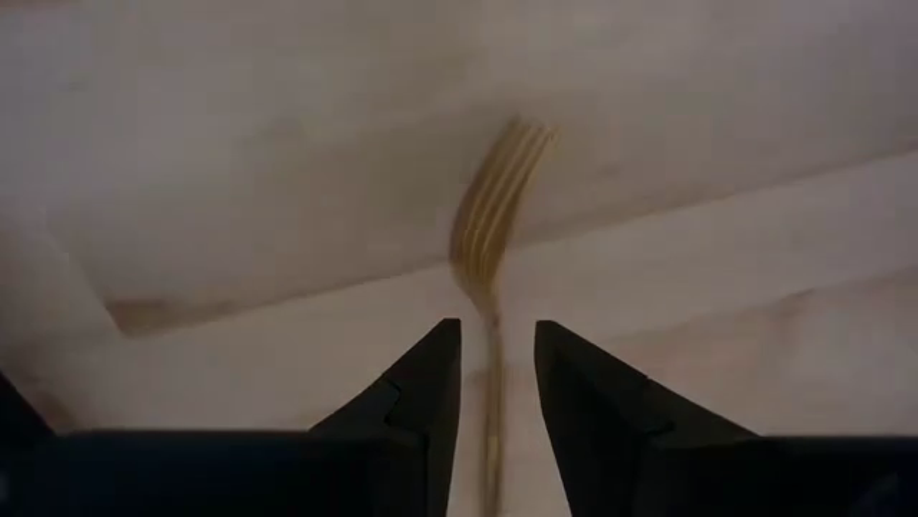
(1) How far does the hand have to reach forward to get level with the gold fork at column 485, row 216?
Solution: 5.0 cm
